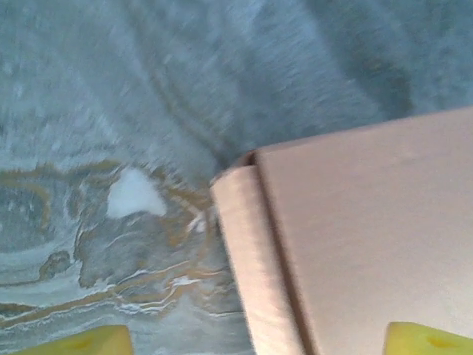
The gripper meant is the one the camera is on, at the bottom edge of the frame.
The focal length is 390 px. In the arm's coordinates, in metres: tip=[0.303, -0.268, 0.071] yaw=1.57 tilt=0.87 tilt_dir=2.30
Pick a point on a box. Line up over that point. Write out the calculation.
Box: at (358, 230)
Where the gripper would land: (144, 309)
Offset right in the picture ~ 0.051 m
Offset up in the picture ~ 0.028 m
Picture right, in the arm's axes = (cos(yaw), sin(yaw)) = (cos(1.57), sin(1.57)) = (0.001, 1.000)
Picture up, in the arm's axes = (-sin(yaw), cos(yaw)) = (-1.000, 0.001)
Move = offset right * picture right + offset up * picture up = 0.051 * (0.001, 1.000) + 0.028 * (-1.000, 0.001) = (-0.028, 0.051) m
Target = tip + move = (0.303, -0.268) + (-0.028, 0.051) = (0.275, -0.217) m
Distance to move = sqrt((-0.028)**2 + 0.051**2) = 0.058 m
Lined up before moving (within 0.02 m)? 0.058 >= 0.02, so no
